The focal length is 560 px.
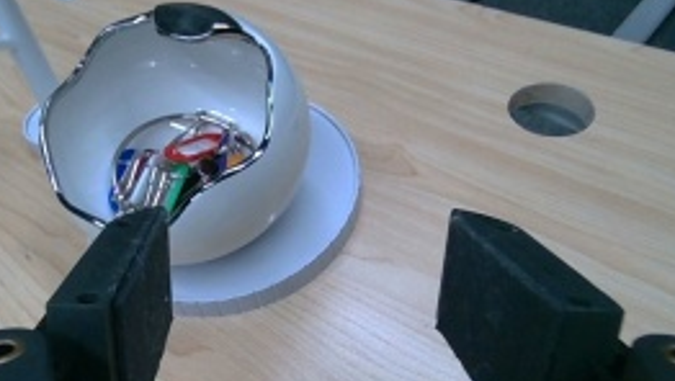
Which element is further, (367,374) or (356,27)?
(356,27)

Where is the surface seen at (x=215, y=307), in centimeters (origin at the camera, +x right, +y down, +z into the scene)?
(-6.4, 6.1, 28.4)

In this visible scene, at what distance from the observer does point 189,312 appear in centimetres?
28.8

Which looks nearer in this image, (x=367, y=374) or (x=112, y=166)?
(x=367, y=374)

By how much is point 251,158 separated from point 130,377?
17.3 centimetres

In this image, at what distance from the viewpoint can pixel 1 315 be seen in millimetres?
297

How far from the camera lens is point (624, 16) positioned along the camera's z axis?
4.966 feet

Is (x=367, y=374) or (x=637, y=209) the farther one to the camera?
(x=637, y=209)

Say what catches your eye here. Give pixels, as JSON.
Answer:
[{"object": "white egg-shaped bowl", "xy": [233, 160]}]

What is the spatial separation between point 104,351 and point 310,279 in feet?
0.770

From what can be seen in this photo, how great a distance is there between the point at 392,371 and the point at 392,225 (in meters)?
0.088

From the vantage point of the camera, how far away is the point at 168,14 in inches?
10.46

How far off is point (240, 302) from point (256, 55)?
0.408ft

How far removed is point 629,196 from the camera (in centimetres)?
32.8

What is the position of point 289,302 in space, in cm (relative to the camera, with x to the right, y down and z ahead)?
(-2.6, 6.0, 29.4)

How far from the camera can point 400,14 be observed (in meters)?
0.456

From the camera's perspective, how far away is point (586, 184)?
336 millimetres

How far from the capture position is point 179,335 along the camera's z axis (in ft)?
0.931
